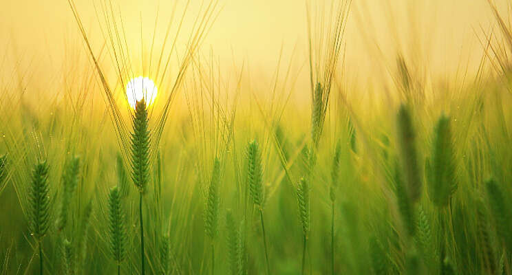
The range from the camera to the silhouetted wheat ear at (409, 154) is 34cm.
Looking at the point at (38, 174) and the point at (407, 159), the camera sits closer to the point at (407, 159).
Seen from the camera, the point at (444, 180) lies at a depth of 41cm.
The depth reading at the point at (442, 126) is 41cm.
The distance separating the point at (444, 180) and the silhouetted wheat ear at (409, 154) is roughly 9cm.
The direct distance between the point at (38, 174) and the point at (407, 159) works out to 35cm.
